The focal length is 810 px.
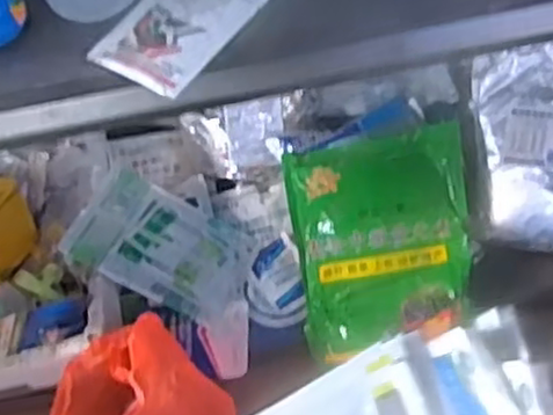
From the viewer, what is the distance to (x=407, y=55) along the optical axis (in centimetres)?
57.0

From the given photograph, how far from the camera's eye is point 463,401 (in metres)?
0.429

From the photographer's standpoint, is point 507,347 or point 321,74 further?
point 321,74

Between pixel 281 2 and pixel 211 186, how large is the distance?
0.567m

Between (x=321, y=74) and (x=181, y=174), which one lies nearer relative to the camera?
(x=321, y=74)

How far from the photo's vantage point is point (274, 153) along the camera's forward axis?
1067mm

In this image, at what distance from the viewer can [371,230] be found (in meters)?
0.972

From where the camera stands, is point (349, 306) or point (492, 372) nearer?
point (492, 372)

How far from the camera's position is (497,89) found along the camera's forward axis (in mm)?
966

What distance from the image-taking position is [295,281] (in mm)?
1022

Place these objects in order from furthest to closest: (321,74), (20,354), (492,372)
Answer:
(20,354)
(321,74)
(492,372)

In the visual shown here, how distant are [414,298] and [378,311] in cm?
4.6

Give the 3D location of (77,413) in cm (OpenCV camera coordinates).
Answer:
(-22.6, 23.5, 93.9)

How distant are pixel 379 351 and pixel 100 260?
1.995 feet

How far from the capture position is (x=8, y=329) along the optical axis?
0.935m

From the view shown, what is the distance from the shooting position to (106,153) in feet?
3.825

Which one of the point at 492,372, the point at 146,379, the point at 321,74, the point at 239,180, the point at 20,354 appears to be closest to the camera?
the point at 492,372

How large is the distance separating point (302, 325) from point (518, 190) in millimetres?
315

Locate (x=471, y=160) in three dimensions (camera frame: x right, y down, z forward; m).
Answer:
(0.245, -0.060, 1.008)

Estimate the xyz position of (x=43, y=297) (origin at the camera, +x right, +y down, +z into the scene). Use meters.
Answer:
(-0.270, 0.107, 0.980)

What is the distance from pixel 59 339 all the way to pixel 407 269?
1.359ft

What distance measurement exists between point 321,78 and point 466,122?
47.7 cm

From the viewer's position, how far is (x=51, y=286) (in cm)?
98.8
